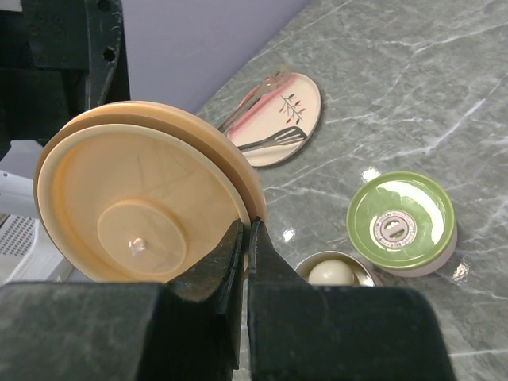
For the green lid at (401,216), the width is 11.3 centimeters.
